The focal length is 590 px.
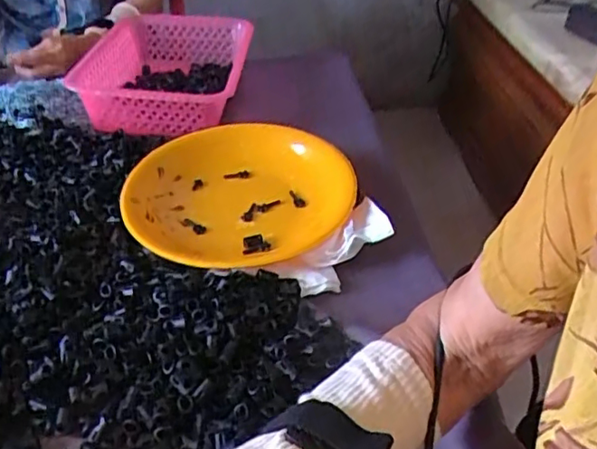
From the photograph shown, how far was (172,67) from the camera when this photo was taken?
99.2 centimetres

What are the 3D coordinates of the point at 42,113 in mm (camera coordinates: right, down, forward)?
(-327, -142, 754)

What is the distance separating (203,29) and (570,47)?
0.763 meters

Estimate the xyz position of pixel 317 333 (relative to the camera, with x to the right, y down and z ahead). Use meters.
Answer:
(0.016, 0.091, 0.494)

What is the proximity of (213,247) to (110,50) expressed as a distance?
48.2 cm

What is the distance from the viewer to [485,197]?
186.0 cm

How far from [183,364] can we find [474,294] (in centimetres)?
23.0

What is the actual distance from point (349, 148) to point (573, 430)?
1.297 m

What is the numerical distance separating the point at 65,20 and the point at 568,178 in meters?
1.140

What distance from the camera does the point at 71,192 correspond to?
25.56 inches

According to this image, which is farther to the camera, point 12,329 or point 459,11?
point 459,11

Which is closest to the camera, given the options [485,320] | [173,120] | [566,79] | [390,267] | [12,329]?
[485,320]

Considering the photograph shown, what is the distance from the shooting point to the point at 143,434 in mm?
423

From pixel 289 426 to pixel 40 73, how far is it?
0.810 meters

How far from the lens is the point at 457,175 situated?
183.3cm

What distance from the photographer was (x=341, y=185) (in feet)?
2.185

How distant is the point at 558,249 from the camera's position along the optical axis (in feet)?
0.952

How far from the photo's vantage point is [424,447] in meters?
0.346

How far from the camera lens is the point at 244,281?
53.3 cm

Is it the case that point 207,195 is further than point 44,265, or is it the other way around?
point 207,195

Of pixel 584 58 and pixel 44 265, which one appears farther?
pixel 584 58

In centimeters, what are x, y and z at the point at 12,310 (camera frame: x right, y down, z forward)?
(-23.7, 7.2, 48.8)

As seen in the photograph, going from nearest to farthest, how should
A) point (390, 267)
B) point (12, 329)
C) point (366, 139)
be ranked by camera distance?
point (12, 329)
point (390, 267)
point (366, 139)
